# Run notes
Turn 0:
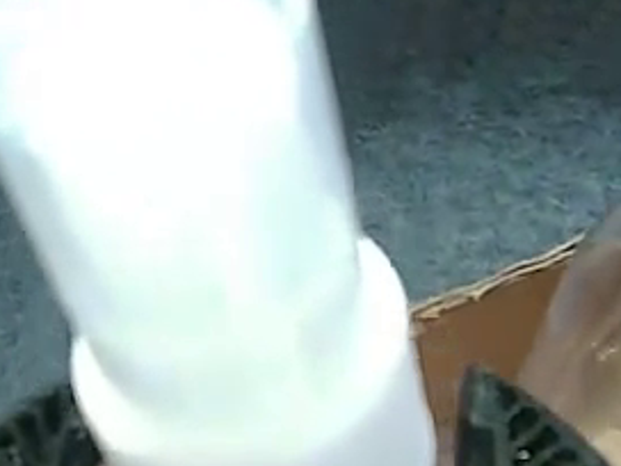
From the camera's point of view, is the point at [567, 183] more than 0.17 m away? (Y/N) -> Y
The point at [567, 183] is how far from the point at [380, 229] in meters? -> Approx. 0.050 m
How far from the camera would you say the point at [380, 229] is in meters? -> Approx. 0.246 m
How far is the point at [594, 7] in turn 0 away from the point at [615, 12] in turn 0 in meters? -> Approx. 0.006 m
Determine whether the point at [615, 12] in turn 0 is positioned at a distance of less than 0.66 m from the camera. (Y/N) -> Y
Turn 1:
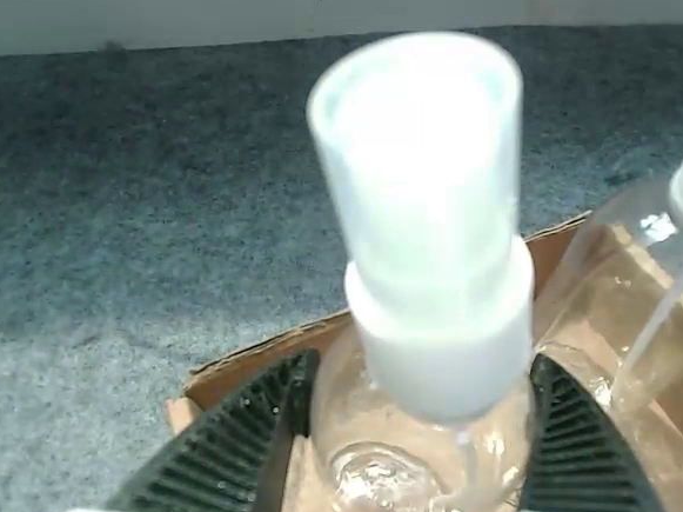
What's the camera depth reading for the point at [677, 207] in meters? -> Approx. 0.098 m
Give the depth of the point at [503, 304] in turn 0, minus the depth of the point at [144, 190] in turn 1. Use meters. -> -0.049 m
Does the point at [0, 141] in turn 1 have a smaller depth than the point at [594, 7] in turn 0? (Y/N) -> Y
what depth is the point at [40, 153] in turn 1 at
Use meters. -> Approx. 0.248 m
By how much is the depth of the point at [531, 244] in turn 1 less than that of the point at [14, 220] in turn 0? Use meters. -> 0.064 m
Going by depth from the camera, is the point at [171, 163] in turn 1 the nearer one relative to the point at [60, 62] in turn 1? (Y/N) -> Y
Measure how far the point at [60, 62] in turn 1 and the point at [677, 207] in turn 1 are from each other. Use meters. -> Approx. 0.296 m
